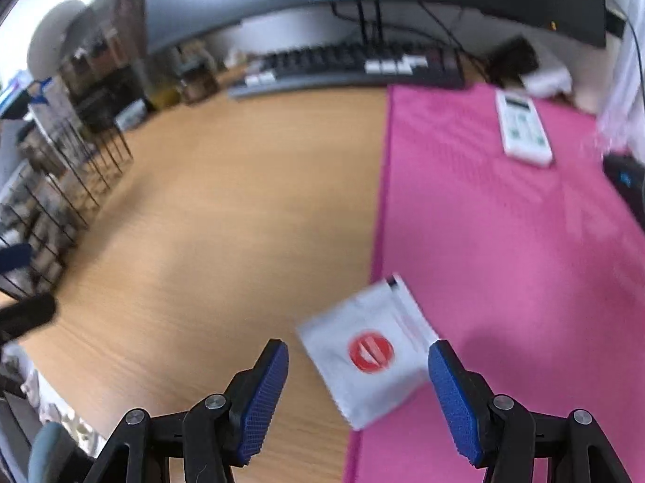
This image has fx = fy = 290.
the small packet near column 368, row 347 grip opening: 6.2 centimetres
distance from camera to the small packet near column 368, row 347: 14.2 centimetres
